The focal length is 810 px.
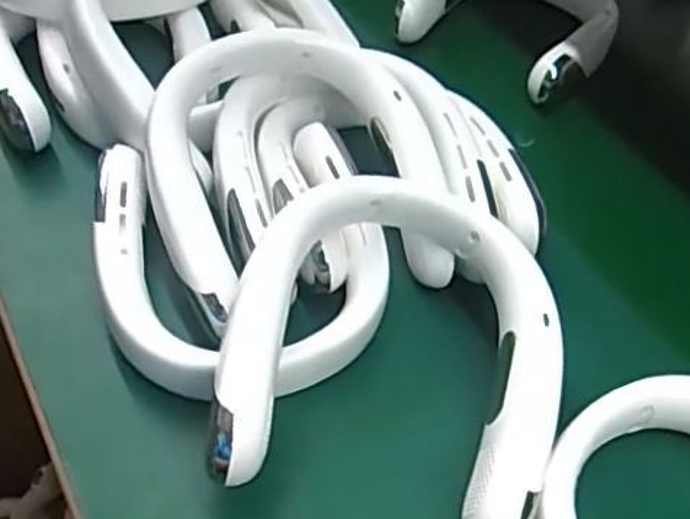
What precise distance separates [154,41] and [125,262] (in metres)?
0.311

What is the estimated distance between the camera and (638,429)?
1.607 ft

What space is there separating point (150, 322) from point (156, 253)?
0.101 metres

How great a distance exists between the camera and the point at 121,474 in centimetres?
45.7

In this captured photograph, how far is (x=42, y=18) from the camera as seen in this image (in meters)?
0.651

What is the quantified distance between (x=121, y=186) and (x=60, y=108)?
139mm

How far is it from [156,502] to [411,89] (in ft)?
1.058

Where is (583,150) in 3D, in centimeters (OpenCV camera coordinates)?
(22.2, -10.1, 74.7)

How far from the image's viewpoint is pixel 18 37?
2.296ft

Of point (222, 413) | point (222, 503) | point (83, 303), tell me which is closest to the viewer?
point (222, 413)

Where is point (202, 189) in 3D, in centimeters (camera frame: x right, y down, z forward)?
(-10.4, -5.1, 59.4)

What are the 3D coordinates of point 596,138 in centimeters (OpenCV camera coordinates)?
(23.3, -11.2, 74.4)

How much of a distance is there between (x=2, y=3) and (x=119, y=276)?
0.307 metres

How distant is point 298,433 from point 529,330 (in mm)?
152

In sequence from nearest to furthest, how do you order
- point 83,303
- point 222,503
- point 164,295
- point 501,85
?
1. point 222,503
2. point 83,303
3. point 164,295
4. point 501,85

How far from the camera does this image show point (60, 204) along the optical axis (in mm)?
591

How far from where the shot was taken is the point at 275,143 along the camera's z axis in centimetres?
61.5

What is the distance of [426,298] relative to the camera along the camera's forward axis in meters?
0.556

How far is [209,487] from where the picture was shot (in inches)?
17.96

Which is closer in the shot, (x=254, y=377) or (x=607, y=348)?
(x=254, y=377)

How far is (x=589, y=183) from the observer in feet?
2.398

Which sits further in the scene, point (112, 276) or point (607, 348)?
point (607, 348)

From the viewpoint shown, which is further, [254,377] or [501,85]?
[501,85]
